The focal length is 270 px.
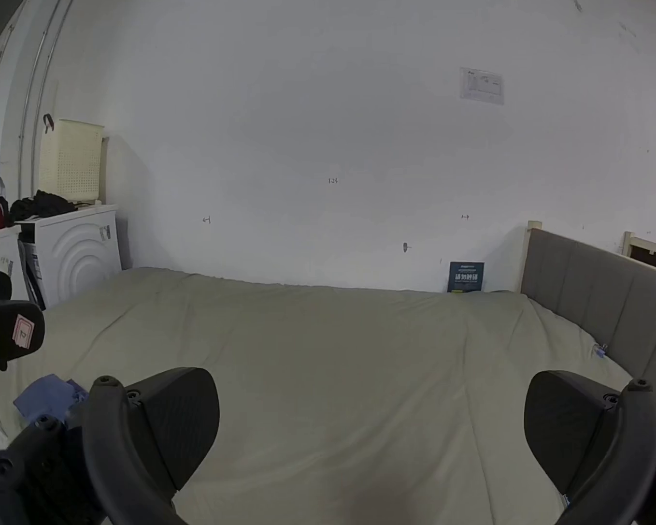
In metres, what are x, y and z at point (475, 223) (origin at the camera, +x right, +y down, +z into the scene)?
(0.674, -0.177, 1.129)

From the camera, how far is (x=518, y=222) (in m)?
1.087

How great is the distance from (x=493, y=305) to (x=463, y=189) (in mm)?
536

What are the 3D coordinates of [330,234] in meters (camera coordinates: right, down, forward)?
(0.011, -0.128, 1.242)

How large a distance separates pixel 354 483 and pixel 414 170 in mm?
1131

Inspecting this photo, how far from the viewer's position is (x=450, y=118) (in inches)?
40.35

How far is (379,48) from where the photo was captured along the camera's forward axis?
0.984 metres

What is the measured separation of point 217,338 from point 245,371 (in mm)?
180

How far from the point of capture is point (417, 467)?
368 millimetres

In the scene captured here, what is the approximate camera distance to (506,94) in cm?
93.5

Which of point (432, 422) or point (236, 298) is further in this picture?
point (236, 298)

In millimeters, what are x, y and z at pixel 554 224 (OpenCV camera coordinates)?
(1135, -178, 1048)

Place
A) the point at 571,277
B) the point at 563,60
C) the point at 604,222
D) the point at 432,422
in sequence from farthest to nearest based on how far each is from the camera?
the point at 604,222 → the point at 563,60 → the point at 571,277 → the point at 432,422

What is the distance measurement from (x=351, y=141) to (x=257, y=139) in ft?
1.456

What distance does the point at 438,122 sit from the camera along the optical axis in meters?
1.040

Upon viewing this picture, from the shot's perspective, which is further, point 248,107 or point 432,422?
point 248,107

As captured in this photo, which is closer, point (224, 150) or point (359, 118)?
point (359, 118)

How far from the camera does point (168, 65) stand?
44.72 inches

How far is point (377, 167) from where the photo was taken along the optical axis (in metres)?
1.136

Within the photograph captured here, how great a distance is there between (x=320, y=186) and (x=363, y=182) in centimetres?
19.7

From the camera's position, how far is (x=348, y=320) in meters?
0.898

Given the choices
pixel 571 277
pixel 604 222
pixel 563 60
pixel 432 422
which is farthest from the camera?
pixel 604 222

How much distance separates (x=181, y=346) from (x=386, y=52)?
1392 mm
